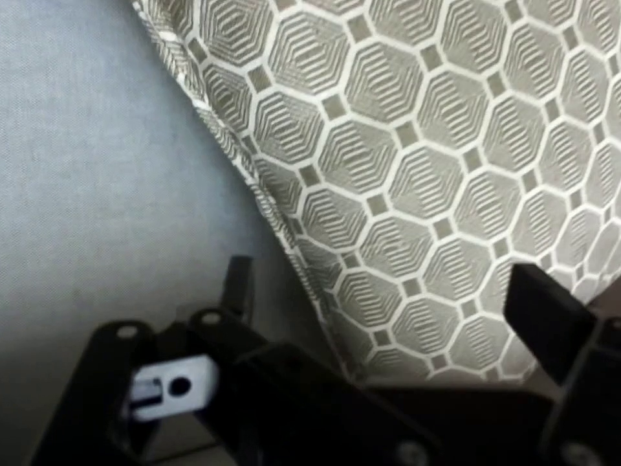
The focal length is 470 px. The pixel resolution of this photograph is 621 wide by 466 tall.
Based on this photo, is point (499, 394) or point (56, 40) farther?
point (56, 40)

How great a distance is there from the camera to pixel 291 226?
32.5 centimetres

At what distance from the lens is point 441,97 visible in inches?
11.32

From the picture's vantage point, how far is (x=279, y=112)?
28.2 centimetres

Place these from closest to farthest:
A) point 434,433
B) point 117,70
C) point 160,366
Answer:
point 434,433, point 160,366, point 117,70

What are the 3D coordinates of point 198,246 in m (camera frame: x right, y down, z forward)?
(-0.089, 0.011, 0.372)

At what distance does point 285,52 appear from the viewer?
0.875 feet

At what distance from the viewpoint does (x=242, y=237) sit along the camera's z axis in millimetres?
389

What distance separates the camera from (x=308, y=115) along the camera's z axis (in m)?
0.28

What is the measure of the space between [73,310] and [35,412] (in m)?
0.07

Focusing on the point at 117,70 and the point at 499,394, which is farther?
the point at 117,70

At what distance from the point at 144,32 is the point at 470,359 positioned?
0.34 metres

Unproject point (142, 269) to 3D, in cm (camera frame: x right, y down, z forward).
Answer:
(-12.7, 2.8, 35.1)

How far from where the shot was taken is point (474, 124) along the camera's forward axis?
296mm

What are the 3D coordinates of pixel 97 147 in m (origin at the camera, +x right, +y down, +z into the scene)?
(-0.152, -0.061, 0.330)

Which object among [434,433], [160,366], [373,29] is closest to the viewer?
[434,433]

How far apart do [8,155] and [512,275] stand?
0.31 m

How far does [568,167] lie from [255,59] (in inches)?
8.56

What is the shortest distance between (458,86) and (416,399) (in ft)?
0.79

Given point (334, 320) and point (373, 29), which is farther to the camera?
point (334, 320)

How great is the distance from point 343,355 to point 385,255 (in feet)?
0.33

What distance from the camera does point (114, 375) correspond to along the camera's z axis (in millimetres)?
91

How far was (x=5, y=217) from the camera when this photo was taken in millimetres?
305
